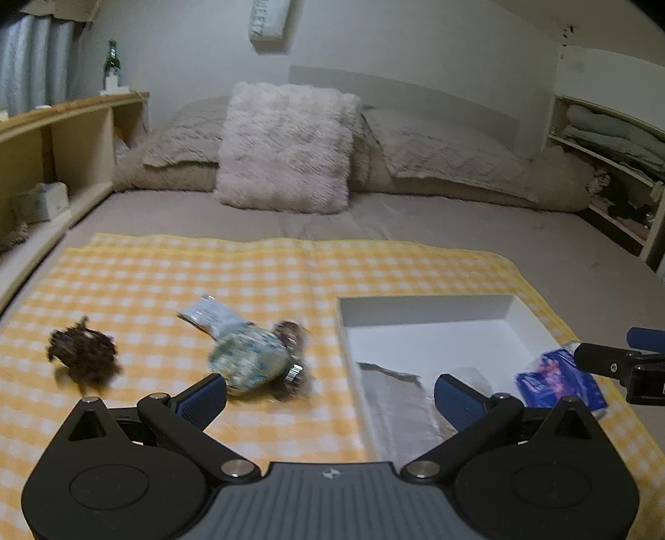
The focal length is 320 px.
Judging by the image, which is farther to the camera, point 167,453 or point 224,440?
point 224,440

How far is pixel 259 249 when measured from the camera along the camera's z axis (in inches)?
23.66

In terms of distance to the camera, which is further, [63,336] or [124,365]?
[124,365]

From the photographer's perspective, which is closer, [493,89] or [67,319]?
[67,319]

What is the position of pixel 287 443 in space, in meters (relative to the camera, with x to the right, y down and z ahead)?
(-0.046, 0.172, 0.277)

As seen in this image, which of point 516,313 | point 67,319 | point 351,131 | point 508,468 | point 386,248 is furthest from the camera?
point 351,131

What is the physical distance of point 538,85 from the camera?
3.961ft

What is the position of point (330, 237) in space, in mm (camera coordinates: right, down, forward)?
(-4, -71, 685)

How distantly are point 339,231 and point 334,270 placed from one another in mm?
170

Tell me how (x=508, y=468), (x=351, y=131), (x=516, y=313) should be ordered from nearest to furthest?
(x=508, y=468) < (x=516, y=313) < (x=351, y=131)

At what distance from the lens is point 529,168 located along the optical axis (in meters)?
1.153

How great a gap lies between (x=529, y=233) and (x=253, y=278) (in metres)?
0.895

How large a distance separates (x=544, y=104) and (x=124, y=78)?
204.2cm

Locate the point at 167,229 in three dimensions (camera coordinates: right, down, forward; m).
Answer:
(-0.370, -0.098, 0.634)

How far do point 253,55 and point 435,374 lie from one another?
1.241m

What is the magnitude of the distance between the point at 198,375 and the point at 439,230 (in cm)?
69.3

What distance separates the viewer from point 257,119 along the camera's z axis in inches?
29.25

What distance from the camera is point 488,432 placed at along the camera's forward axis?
0.223ft

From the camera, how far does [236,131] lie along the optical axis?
2.479 feet

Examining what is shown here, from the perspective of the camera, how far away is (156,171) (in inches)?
31.12

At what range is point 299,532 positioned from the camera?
3.8 centimetres

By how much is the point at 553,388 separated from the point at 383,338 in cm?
25.1

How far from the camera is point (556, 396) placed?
29.9 centimetres
